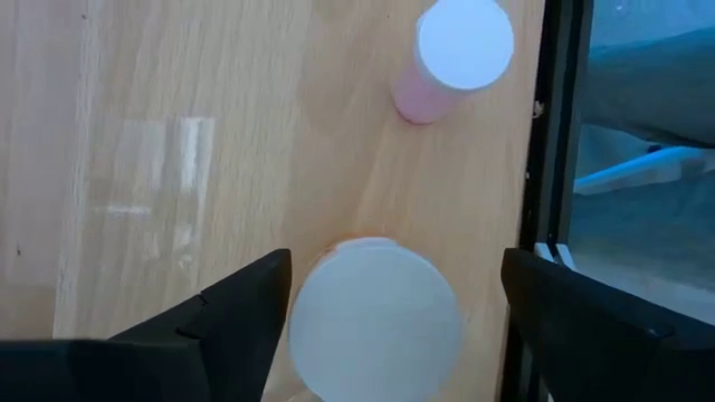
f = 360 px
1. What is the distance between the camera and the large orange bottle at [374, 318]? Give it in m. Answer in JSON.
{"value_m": 0.09}
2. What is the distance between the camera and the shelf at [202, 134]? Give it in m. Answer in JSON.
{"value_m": 0.16}
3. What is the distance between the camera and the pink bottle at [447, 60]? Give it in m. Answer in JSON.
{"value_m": 0.10}
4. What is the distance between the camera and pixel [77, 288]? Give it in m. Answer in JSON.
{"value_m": 0.15}
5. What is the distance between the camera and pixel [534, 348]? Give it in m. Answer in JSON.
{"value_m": 0.09}
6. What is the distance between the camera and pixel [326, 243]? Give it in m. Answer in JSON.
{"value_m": 0.16}
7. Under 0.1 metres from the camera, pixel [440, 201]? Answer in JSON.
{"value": false}
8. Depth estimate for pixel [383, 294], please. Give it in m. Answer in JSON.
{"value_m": 0.09}
